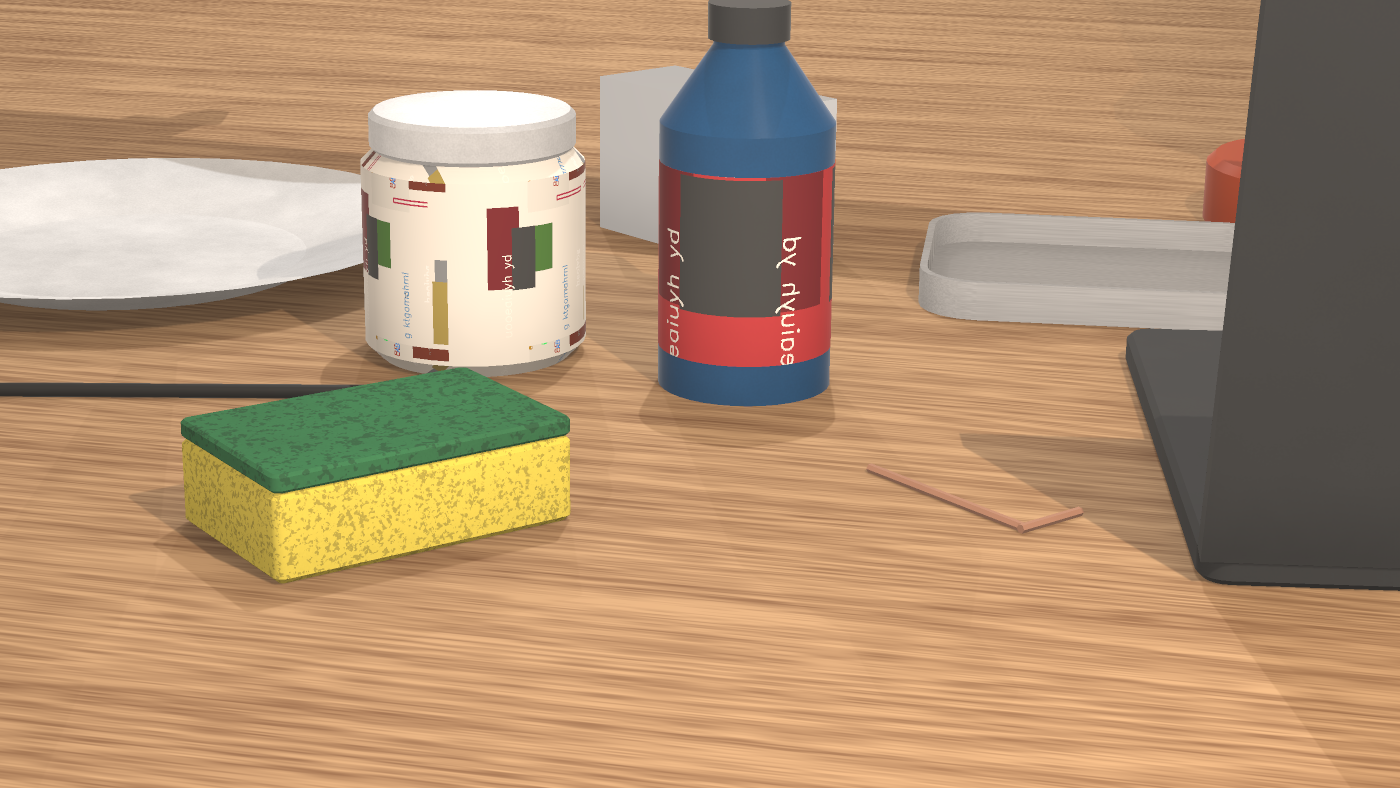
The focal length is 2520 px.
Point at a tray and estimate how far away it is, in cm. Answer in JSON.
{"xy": [1080, 264], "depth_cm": 111.2}
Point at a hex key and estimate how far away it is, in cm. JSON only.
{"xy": [973, 506], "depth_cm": 81.2}
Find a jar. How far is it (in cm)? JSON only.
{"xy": [473, 232], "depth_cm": 92.8}
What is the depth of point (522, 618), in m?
0.724
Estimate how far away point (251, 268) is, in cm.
108.7
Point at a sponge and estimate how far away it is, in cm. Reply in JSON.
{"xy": [375, 472], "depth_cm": 75.5}
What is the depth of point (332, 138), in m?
1.373
